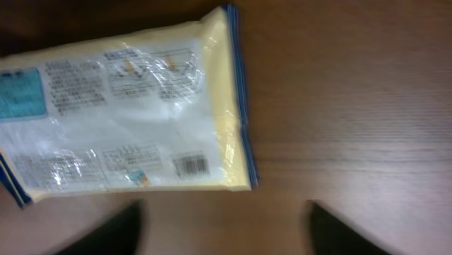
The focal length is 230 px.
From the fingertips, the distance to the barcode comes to 8.1cm.
